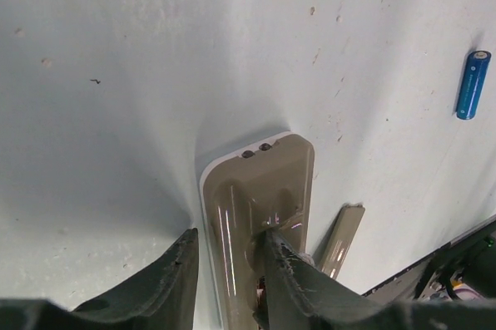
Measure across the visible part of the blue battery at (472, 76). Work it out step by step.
True size ≈ 4.2 cm
Edges: (461, 119), (480, 50)
Size in the image = √((480 - 461)² + (119 - 50)²) = 72 px
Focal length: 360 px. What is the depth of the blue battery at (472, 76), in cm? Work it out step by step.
Depth = focal length · true size / size in the image = 360 · 4.2 / 72 = 21.0 cm
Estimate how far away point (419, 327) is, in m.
0.033
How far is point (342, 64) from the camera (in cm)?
14.7
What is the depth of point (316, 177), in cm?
18.1
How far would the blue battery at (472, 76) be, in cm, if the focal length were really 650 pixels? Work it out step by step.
Depth = focal length · true size / size in the image = 650 · 4.2 / 72 = 37.9 cm
